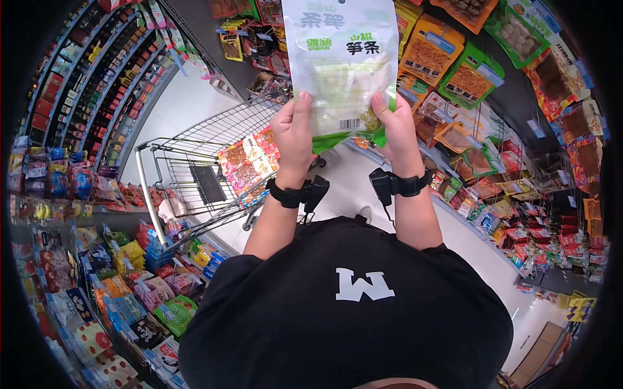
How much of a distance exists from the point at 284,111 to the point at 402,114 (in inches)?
6.87

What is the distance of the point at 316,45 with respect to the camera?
0.664ft

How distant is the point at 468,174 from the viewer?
1.08 m

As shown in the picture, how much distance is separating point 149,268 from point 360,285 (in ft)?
4.64

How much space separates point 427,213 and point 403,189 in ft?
0.24

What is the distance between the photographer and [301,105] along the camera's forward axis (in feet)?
0.80

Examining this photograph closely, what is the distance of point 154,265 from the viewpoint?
0.98 meters

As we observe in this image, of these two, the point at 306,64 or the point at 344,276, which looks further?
the point at 344,276

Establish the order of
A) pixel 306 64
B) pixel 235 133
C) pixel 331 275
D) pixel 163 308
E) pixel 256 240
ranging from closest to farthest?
pixel 306 64 → pixel 331 275 → pixel 256 240 → pixel 163 308 → pixel 235 133

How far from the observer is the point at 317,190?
0.35 metres

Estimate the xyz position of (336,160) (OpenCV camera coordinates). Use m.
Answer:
(0.196, -0.257, 1.558)

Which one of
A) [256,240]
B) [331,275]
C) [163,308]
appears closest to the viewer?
[331,275]

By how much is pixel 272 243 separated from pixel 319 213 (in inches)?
42.85

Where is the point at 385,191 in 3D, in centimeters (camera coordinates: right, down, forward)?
(13.3, -0.3, 34.1)

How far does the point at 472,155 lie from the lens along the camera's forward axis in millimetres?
732

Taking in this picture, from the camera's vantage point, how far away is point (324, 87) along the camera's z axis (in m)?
0.24

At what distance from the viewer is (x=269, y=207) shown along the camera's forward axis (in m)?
0.34

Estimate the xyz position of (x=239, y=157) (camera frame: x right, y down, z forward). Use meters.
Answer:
(-0.410, -0.199, 1.072)

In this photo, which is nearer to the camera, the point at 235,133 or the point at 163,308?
the point at 163,308

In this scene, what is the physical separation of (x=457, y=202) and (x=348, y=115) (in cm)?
135.3

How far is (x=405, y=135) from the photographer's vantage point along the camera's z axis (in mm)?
261

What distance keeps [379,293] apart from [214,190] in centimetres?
91.5

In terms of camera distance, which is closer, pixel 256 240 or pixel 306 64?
pixel 306 64
